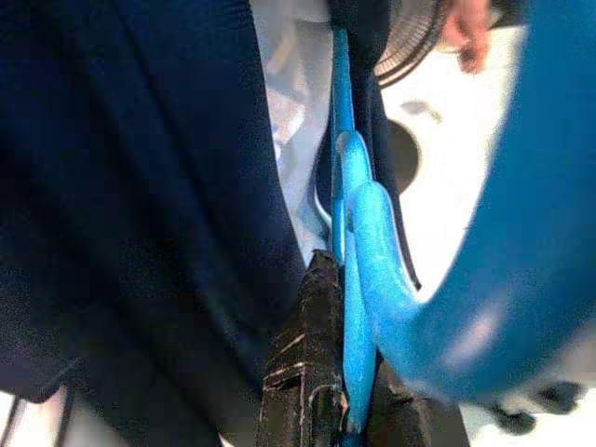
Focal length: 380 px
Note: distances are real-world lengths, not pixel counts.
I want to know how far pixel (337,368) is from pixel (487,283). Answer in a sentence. It comes to 1.2 inches.
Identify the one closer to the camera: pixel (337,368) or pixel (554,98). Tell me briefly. Pixel (554,98).
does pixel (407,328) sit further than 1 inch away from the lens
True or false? true
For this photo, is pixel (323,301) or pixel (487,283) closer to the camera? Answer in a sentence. Pixel (487,283) is closer to the camera.
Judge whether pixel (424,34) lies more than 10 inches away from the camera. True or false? true
